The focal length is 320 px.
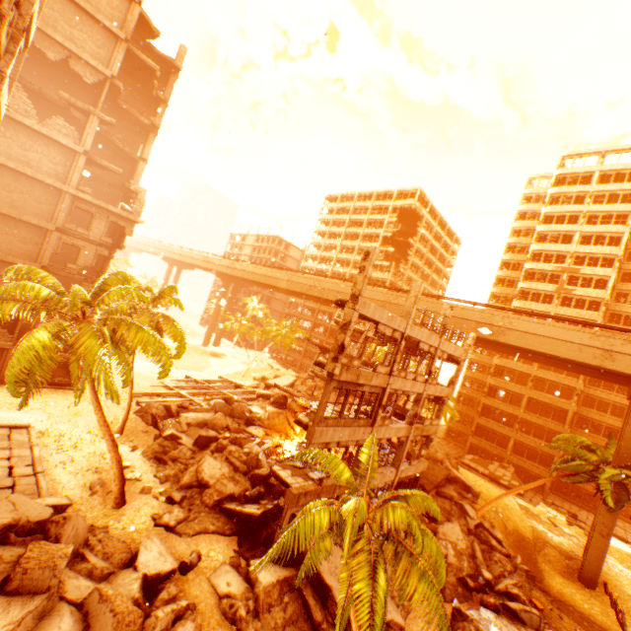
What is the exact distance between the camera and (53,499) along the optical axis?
13680 millimetres

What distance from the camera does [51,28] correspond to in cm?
2166

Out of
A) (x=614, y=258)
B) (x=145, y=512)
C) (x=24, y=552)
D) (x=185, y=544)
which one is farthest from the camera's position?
(x=614, y=258)

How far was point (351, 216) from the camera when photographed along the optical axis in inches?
2736

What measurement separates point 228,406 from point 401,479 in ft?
56.3

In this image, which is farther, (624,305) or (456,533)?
(624,305)

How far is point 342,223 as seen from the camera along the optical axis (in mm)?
74750

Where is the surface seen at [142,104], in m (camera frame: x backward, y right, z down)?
(-32.66, -17.91, -21.89)

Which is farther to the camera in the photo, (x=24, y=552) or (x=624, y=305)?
(x=624, y=305)

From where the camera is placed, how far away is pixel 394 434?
64.4 ft

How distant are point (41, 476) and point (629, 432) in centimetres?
4150

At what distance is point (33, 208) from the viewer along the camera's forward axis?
2292 centimetres

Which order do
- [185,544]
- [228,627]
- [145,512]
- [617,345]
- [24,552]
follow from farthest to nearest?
[617,345]
[145,512]
[185,544]
[228,627]
[24,552]

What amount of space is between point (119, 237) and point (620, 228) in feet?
194

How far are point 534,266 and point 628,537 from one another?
112 ft

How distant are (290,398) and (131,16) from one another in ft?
120

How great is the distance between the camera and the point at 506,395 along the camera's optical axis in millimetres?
57469

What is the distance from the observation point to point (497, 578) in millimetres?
17844

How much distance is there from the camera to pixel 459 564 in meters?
18.3

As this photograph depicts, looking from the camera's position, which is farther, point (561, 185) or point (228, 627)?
point (561, 185)

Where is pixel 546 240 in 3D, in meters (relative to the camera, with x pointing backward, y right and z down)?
(-46.31, 33.94, -11.07)

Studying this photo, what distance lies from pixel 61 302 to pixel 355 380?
13.6 metres

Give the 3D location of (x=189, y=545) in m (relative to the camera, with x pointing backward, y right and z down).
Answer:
(-14.23, -5.67, 10.38)
